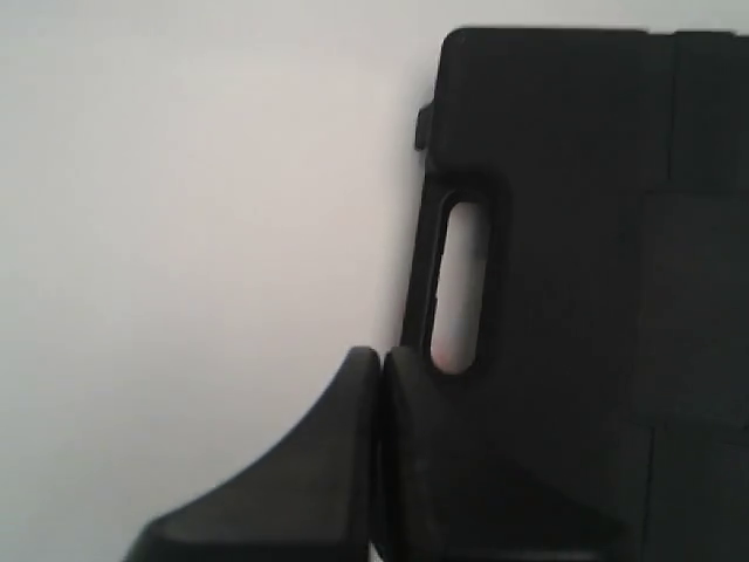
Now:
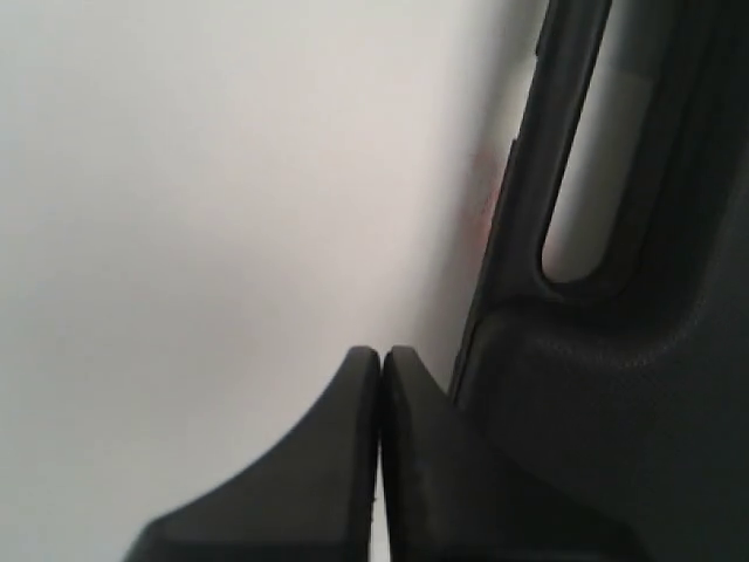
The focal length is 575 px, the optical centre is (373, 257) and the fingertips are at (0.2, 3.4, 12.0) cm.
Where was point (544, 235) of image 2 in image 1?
[429, 335]
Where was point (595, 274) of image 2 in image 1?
[467, 366]
